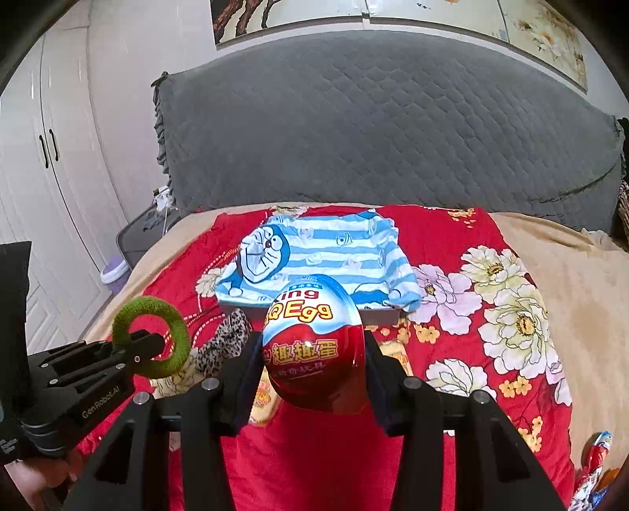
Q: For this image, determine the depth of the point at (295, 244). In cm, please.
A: 54.0 centimeters or so.
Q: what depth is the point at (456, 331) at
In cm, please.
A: Maybe 29.9 centimeters.
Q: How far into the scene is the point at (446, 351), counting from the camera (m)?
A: It's roughly 0.281 meters from the lens.
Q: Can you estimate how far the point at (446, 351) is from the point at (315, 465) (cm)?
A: About 22.1 centimeters apart.
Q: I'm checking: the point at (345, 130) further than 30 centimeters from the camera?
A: Yes
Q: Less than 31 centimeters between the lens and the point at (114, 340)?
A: Yes
